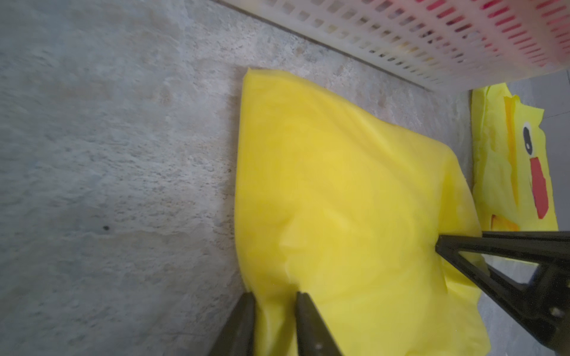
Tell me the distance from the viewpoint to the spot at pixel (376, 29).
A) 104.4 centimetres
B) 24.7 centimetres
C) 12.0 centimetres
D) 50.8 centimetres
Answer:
C
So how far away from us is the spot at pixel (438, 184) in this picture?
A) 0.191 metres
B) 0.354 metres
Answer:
A
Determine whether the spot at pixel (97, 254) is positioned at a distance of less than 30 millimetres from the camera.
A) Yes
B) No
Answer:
B
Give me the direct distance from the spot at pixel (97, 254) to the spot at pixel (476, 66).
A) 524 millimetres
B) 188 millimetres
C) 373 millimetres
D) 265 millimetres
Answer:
D
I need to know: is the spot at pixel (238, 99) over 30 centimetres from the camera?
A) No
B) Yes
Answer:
A
